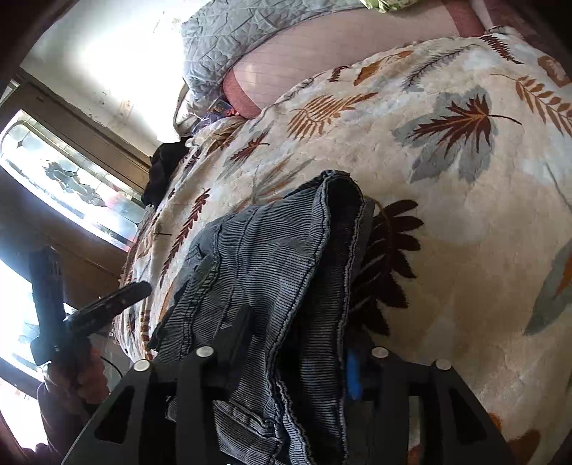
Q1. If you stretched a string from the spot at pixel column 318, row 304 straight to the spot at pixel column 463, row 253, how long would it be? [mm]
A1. 101 millimeters

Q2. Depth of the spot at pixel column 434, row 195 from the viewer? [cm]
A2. 13.8 centimeters

